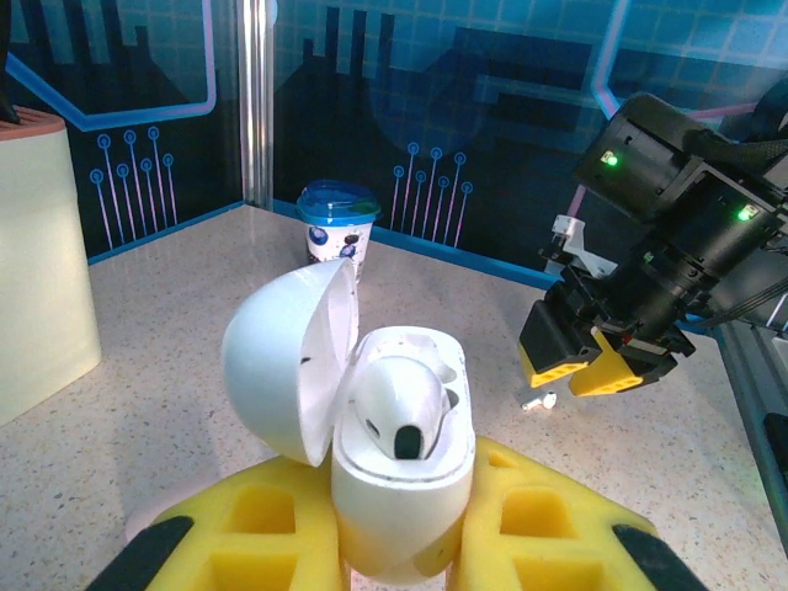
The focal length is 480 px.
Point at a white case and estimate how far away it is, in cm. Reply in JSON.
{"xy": [400, 493], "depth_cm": 6.0}
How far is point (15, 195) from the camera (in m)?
0.304
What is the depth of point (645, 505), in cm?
34.9
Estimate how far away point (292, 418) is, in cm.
6.5
